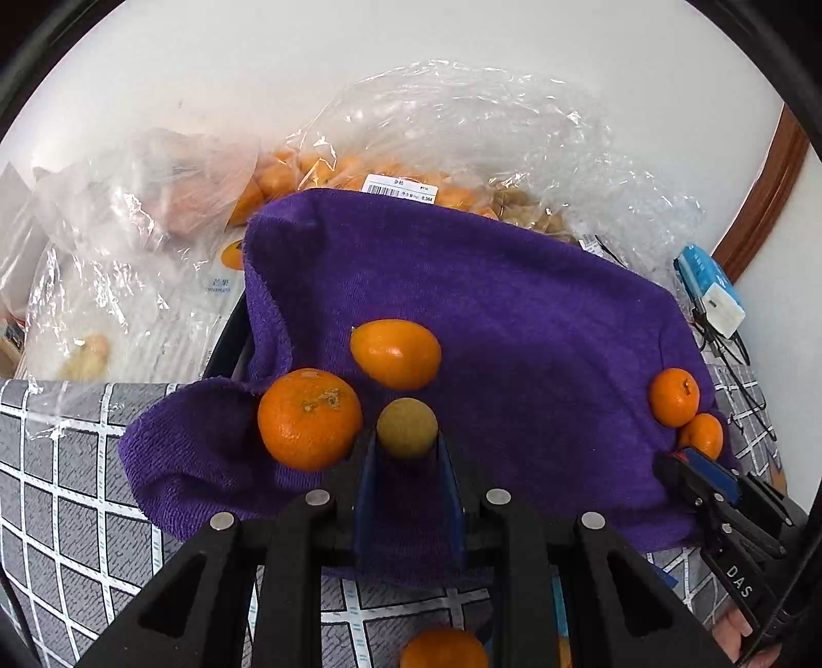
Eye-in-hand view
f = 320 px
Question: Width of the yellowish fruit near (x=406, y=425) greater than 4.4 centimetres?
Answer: No

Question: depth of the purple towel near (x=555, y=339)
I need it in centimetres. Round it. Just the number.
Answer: 19

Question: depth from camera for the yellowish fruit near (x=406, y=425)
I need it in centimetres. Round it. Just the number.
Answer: 11

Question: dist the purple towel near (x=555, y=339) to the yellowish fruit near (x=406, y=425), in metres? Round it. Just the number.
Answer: 0.13

